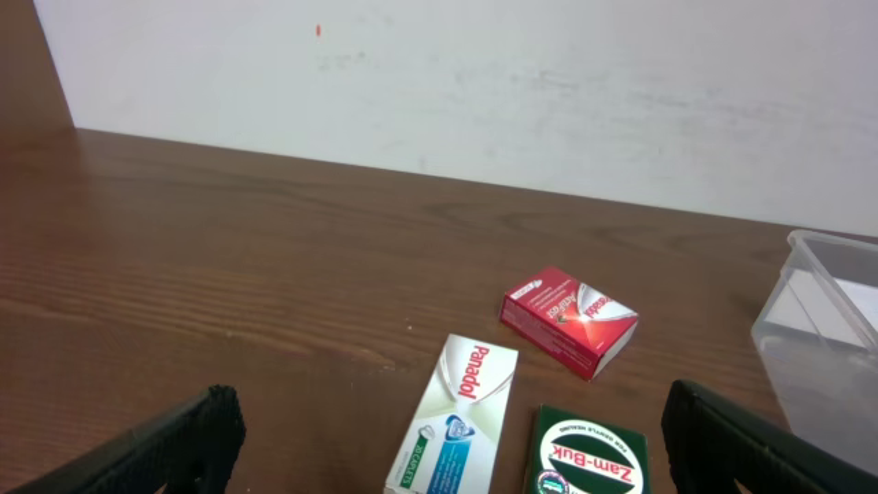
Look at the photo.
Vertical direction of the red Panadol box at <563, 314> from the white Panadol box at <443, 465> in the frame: up
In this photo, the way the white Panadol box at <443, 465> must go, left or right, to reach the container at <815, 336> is right.
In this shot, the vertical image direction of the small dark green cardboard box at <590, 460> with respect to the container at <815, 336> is down.
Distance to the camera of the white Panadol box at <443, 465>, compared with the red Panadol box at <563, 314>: closer.
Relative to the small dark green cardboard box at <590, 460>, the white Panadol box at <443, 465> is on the left in the image.
